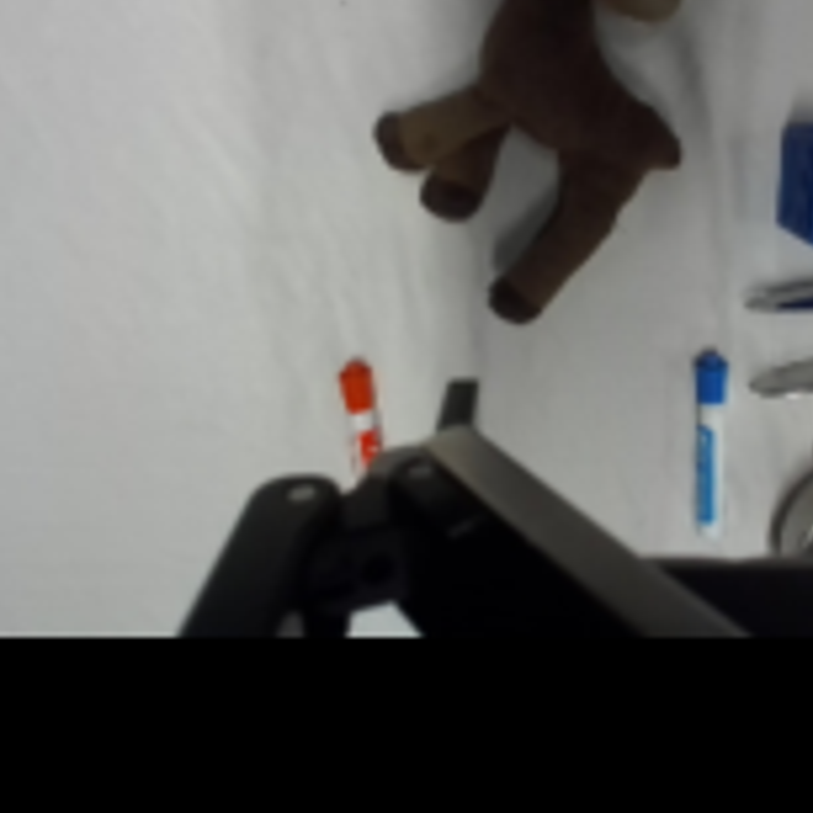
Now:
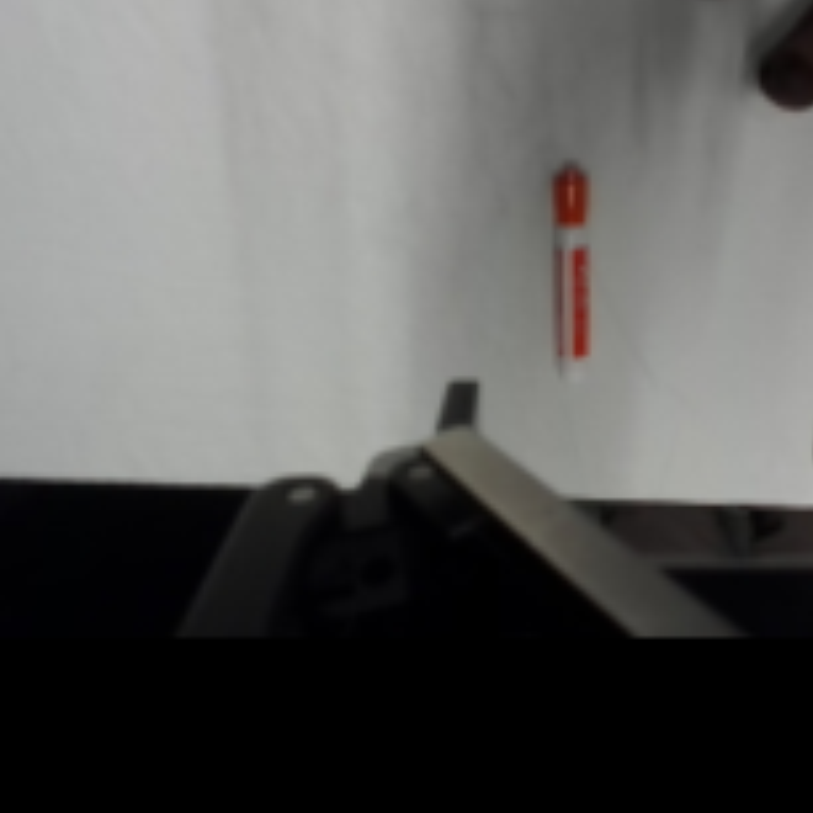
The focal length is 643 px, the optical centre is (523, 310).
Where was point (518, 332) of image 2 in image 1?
hidden
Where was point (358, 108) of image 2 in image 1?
[161, 318]
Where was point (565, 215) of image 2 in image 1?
[354, 403]
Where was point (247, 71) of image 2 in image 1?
[59, 292]
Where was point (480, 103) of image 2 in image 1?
[269, 310]
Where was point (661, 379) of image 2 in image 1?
hidden
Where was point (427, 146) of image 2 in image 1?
[226, 346]
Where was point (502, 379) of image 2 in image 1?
hidden
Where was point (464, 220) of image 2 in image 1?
[267, 407]
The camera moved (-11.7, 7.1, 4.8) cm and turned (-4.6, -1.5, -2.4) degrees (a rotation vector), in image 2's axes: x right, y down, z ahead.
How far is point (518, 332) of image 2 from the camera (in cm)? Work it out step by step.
Same point in image 1: hidden, so can't triangulate
Depth ≈ 38.3 cm
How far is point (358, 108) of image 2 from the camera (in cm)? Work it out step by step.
Same point in image 1: (161, 318)
Lens distortion: small
With the camera's turn undone = (161, 318) rotated by (4.6, 1.5, 2.4) degrees = (183, 252)
Disparity in x = 183 − 358 = -175 px
Pixels from centre = 183 − 523 = -340 px
Depth = (focal length × move right − pixels from centre × move ahead) / disparity = (643 × (-11.7) − (-340) × 4.8) / (-175) = (-7523.1 − (-1632)) / (-175) = -5891.1 / (-175) = 33.7 cm
